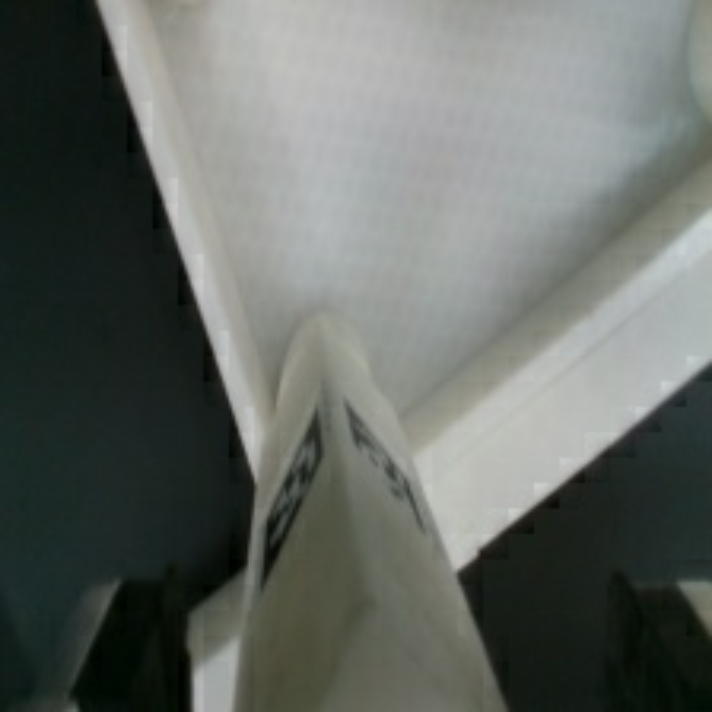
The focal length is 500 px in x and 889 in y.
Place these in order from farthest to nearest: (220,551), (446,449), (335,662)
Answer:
(220,551) → (446,449) → (335,662)

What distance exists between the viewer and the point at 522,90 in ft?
0.598

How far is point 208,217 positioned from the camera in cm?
17.1

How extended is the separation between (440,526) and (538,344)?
49 mm

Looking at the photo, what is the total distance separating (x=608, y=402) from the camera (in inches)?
6.78

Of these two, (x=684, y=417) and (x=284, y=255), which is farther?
(x=684, y=417)

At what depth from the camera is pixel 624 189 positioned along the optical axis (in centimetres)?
19.0

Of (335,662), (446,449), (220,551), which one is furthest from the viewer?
(220,551)

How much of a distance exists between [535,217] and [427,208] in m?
0.041

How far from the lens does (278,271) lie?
184mm

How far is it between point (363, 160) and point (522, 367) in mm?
69

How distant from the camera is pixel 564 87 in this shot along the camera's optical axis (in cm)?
18.3

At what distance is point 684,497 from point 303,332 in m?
0.164

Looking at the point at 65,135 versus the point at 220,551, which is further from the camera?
the point at 220,551

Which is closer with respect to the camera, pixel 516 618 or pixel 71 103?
pixel 71 103

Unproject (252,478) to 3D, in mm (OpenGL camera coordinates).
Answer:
(-42, -28, -195)

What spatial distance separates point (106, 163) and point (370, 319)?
9.8cm

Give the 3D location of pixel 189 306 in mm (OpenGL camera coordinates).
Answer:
(-63, 9, -185)

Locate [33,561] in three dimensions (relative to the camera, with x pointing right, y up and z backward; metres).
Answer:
(-0.126, -0.046, -0.193)

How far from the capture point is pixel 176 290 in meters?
0.183

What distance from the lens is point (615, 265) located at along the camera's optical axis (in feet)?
0.593

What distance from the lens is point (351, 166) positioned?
0.594 ft

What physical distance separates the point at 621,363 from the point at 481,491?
53mm
